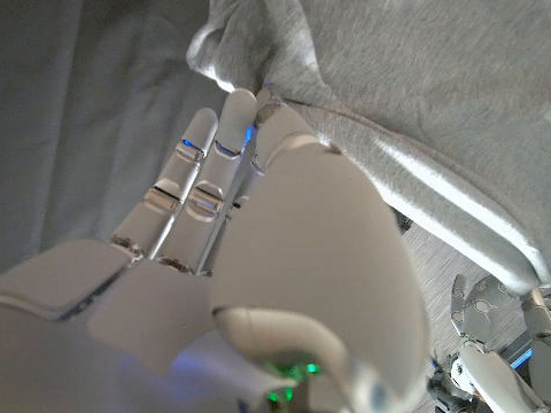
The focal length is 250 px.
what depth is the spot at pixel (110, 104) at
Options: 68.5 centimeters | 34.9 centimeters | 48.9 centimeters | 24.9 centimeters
48.9 centimeters
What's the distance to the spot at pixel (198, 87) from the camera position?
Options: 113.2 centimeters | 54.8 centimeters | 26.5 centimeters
54.8 centimeters
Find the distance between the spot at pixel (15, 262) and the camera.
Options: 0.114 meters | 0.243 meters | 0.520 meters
0.520 meters
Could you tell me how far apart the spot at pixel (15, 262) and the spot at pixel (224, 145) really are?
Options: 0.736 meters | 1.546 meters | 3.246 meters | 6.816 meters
0.736 meters
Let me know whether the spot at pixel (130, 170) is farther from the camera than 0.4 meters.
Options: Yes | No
Yes
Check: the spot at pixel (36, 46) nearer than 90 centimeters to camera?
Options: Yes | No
Yes
